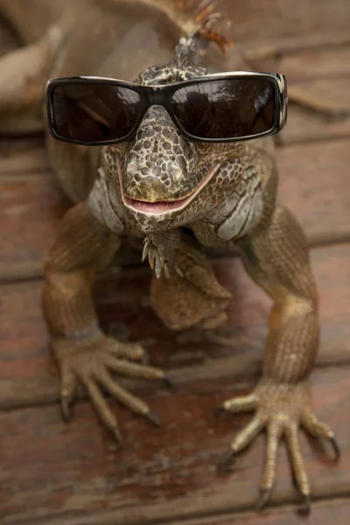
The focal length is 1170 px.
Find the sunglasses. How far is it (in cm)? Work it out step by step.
Location: (179, 100)
Edges: (48, 110), (286, 103)
Size in pixels = √((286 - 48)² + (110 - 103)²) = 238 px
Real size ≈ 14.1 cm
Distance from the camera = focal length × real size / size in pixels = 1170 × 14.1 / 238 = 69.3 cm
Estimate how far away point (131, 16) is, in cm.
91.2
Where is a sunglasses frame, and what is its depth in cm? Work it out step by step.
Location: (165, 102)
Edges: (46, 104), (286, 99)
Size in pixels = √((286 - 46)² + (104 - 99)²) = 240 px
Real size ≈ 13.9 cm
Distance from the camera = focal length × real size / size in pixels = 1170 × 13.9 / 240 = 67.8 cm
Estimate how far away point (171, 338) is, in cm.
89.8
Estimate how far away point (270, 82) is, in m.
0.686
